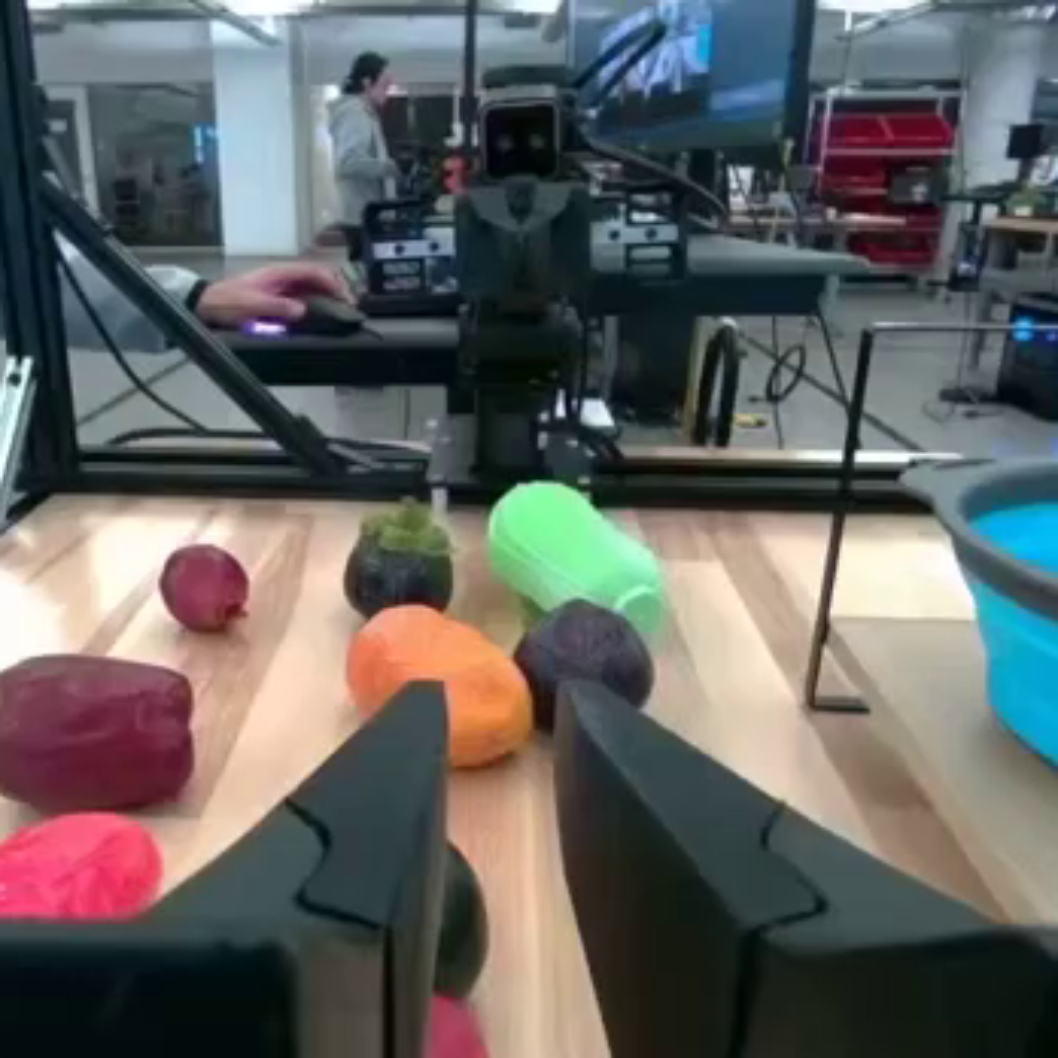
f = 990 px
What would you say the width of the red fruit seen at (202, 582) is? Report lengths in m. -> Somewhere near 0.048 m.
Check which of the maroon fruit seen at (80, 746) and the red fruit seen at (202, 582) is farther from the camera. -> The more distant is the red fruit.
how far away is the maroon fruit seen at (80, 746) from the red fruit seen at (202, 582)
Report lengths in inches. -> I'd say 6.8 in.
